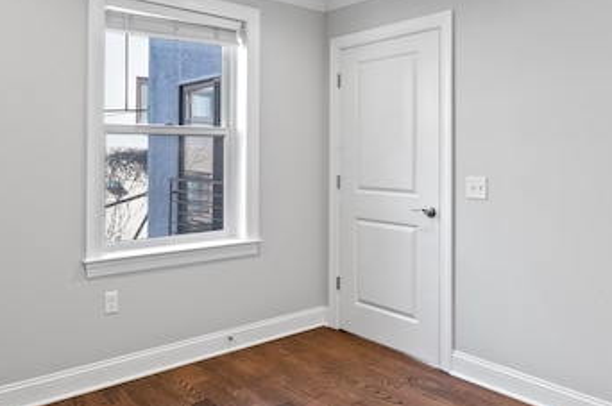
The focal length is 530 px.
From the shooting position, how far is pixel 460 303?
3138 millimetres

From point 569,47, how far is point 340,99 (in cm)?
161

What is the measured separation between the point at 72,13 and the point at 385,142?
2.00 meters

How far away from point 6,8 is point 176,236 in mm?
1558

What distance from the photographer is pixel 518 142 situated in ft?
9.17

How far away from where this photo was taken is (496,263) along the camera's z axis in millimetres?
2944

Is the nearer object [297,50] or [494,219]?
[494,219]

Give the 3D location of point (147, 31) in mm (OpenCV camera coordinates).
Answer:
(-931, -1014, 3060)

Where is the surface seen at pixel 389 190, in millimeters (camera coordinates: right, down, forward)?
(546, -91, 3506)

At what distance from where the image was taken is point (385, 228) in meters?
3.56

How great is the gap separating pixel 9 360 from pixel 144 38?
6.05 feet

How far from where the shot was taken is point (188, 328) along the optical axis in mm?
3307

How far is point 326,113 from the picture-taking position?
153 inches

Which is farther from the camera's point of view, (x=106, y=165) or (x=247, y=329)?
(x=247, y=329)

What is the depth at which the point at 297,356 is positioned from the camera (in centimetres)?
342

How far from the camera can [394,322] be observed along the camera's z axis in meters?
3.54

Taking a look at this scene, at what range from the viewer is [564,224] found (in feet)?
8.66

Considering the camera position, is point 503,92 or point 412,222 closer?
point 503,92

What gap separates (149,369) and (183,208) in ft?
3.13

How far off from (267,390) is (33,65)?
2065 millimetres

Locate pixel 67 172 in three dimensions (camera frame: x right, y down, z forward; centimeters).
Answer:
(-124, -16, 276)
